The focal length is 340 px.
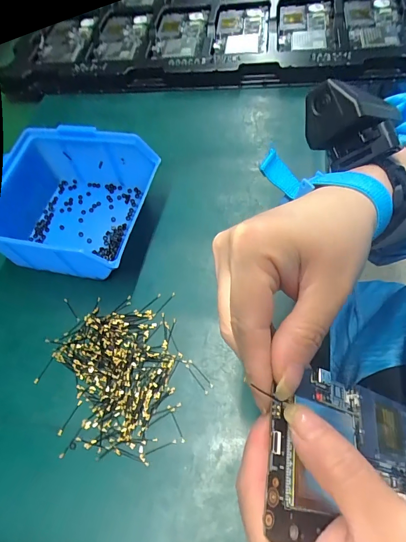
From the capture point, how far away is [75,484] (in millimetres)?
238

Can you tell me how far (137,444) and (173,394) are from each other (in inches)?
1.64

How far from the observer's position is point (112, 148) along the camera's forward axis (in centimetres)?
32.1

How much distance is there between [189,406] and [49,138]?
275 millimetres

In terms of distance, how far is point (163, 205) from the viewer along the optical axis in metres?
0.349

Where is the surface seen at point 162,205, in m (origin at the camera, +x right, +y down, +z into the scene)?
(-0.042, -0.067, 0.349)

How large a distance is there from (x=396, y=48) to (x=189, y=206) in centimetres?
31.7

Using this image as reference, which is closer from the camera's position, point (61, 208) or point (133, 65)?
point (61, 208)

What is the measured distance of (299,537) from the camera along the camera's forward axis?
12.8 centimetres

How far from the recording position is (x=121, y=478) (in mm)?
236

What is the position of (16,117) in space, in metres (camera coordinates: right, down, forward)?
(-0.263, -0.216, 0.484)

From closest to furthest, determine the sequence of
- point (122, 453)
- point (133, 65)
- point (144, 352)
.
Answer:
point (122, 453)
point (144, 352)
point (133, 65)

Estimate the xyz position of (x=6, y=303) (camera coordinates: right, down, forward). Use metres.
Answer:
(-0.181, 0.030, 0.317)

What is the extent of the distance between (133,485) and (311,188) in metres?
0.223

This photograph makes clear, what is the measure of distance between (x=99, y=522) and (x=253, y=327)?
0.187 meters

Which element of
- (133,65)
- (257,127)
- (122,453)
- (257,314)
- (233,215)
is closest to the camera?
(257,314)

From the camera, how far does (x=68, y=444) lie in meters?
0.250

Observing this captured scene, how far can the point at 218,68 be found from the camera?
412 millimetres

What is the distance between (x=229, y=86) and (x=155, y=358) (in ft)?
1.126

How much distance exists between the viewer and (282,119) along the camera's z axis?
38.5cm

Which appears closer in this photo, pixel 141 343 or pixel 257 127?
pixel 141 343

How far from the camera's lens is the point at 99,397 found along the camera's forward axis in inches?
10.33

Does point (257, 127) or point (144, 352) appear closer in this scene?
point (144, 352)
